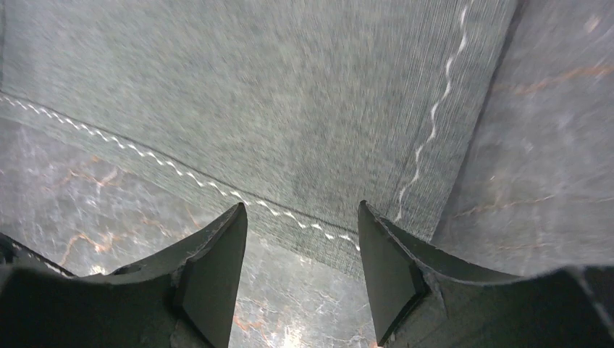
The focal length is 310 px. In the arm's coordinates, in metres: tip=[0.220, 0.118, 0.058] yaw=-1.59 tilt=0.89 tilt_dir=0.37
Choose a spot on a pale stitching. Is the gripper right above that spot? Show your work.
Pale stitching: pixel (16, 103)
Where the gripper would land: (337, 195)
Offset right in the picture ~ -0.379 m
Offset up in the picture ~ 0.080 m
Picture right, in the arm's axes = (cos(yaw), sin(yaw)) = (cos(-1.59), sin(-1.59)) = (-0.019, -1.000)
Picture up, in the arm's axes = (-sin(yaw), cos(yaw)) = (1.000, -0.019)
Move = offset right * picture right + offset up * picture up = -0.379 * (-0.019, -1.000) + 0.080 * (1.000, -0.019) = (0.087, 0.377) m
Target = tip + move = (0.220, 0.118) + (0.087, 0.377) = (0.307, 0.495) m
Distance to move = sqrt(0.087**2 + 0.377**2) = 0.387 m
Lined up (within 0.02 m)? 0.387 >= 0.02, so no
